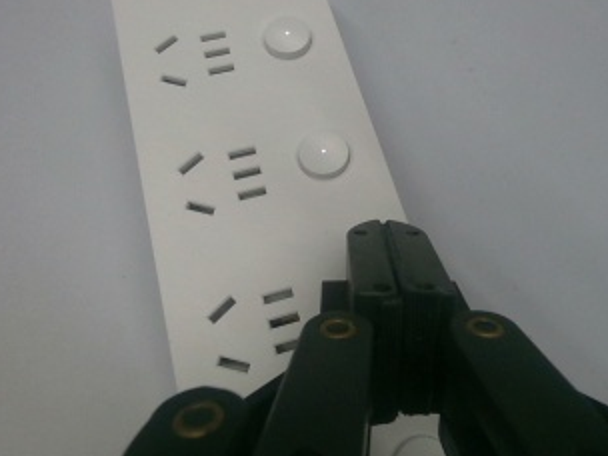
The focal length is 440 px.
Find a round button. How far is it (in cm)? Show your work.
Position in the image: (325, 153)
Edge pixels: (297, 156), (349, 156)
Span in the image = 349 - 297 = 52 px
Real span ≈ 1.4 cm
Distance from the camera = focal length · real span / span in the image = 440 · 1.4 / 52 = 11.8 cm
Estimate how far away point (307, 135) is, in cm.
12.4
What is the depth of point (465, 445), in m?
0.067
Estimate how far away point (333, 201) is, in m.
0.118
